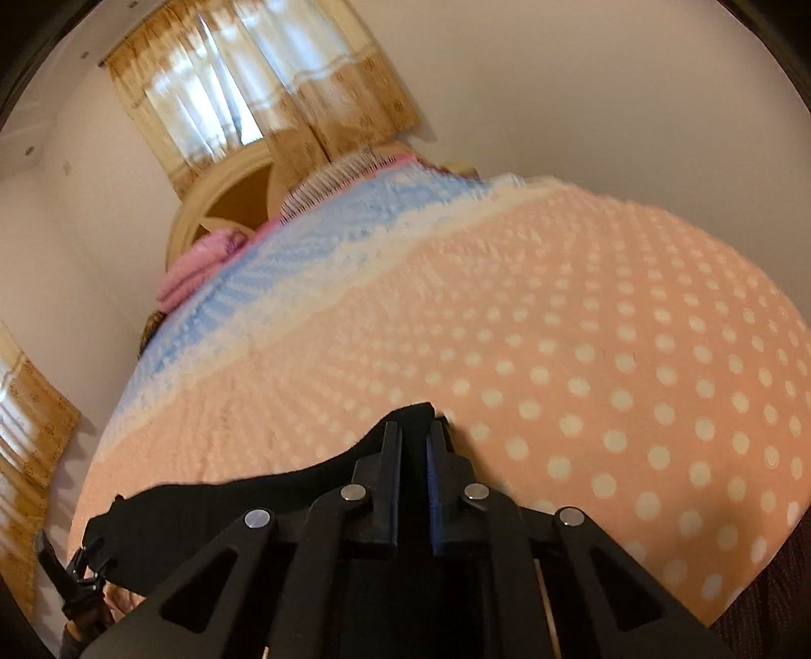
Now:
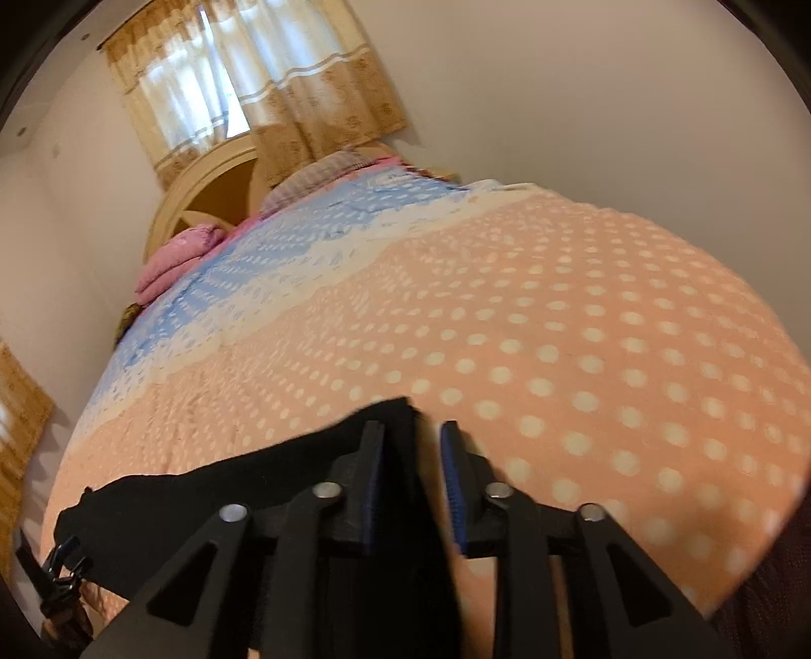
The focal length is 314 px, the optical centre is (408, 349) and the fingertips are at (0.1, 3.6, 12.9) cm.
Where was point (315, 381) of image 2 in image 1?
[351, 384]
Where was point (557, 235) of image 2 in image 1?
[583, 231]
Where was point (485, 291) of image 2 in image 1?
[518, 290]
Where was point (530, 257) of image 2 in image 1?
[559, 255]
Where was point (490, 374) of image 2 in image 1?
[528, 375]
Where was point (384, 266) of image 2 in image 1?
[412, 267]
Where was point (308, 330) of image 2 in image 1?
[340, 333]
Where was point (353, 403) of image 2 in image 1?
[392, 405]
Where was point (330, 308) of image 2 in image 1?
[360, 311]
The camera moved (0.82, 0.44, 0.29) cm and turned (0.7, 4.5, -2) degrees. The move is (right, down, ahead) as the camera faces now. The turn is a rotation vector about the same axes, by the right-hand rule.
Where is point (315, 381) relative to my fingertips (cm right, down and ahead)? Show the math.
Match in image 1: (351, 384)
Lens distortion: too large to triangulate
Depth: about 23.6 cm
Right of the camera: about -7.3 cm
Down from the camera: about 2.5 cm
From the fingertips = (right, down, depth) - fingertips = (-7.3, 2.5, 23.6) - (0.1, 3.6, 12.9) = (-7.4, -1.1, 10.7) cm
Between the fingers? no
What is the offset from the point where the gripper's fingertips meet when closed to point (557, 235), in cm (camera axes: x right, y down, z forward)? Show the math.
Match in image 1: (583, 231)
Lens distortion: too large to triangulate
Depth: about 24.8 cm
Right of the camera: about 13.6 cm
Down from the camera: about -10.4 cm
From the fingertips = (right, down, depth) - fingertips = (13.6, -10.4, 24.8) - (0.1, 3.6, 12.9) = (13.5, -14.0, 11.9) cm
Between the fingers? no
